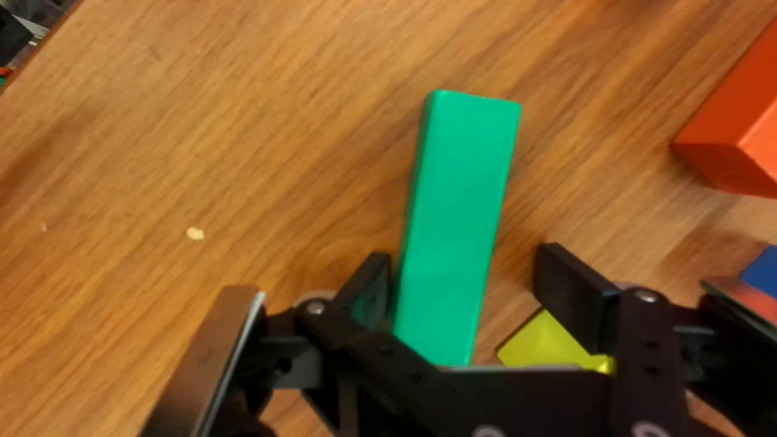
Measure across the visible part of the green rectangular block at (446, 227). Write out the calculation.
True size: about 3.3 cm
Edge pixels: (405, 219), (495, 237)
Size in the image = sqrt((495 - 405)^2 + (237 - 219)^2) = 92 px
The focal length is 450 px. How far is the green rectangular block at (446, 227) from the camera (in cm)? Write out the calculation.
Distance = focal length * true size / size in the image = 450 * 3.3 / 92 = 16.1 cm
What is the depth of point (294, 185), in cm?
16.8
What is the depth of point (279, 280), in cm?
17.5
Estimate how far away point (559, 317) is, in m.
0.15
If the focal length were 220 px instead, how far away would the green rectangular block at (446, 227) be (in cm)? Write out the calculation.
Distance = focal length * true size / size in the image = 220 * 3.3 / 92 = 7.9 cm
